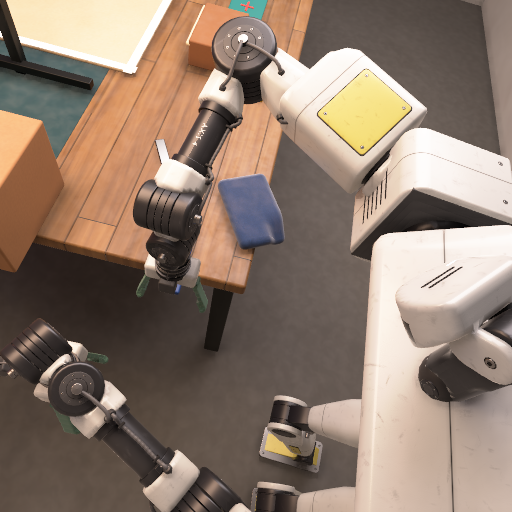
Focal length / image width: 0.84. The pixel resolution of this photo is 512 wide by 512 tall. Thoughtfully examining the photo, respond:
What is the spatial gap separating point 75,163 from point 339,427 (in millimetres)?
949

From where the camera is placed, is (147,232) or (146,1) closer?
(147,232)

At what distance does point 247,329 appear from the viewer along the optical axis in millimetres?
1816

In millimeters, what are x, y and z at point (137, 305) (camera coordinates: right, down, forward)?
(-487, 203, 1793)

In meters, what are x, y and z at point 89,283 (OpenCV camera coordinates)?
(-0.689, 0.114, 1.808)

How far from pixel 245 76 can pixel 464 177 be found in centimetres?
35.1

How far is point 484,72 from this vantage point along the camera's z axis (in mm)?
2999

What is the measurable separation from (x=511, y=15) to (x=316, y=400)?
2875 mm

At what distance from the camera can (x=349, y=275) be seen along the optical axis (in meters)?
2.02

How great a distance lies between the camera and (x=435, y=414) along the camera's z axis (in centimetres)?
40.4

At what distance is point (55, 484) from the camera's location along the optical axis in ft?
4.74

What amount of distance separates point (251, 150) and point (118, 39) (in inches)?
23.60

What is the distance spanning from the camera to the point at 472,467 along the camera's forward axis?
370mm

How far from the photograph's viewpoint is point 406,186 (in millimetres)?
547

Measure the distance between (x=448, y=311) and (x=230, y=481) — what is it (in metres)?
1.44

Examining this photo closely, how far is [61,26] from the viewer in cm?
140.6

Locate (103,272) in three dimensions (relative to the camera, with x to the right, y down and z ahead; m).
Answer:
(-0.643, 0.070, 1.841)

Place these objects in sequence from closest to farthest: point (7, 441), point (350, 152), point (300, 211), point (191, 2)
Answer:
point (350, 152), point (7, 441), point (191, 2), point (300, 211)

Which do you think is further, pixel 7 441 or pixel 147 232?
pixel 7 441

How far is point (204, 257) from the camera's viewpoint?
1086 millimetres

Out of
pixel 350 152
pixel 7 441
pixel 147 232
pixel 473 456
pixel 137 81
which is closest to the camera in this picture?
pixel 473 456

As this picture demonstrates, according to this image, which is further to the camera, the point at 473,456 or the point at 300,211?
the point at 300,211

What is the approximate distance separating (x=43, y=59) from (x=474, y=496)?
1.51 meters
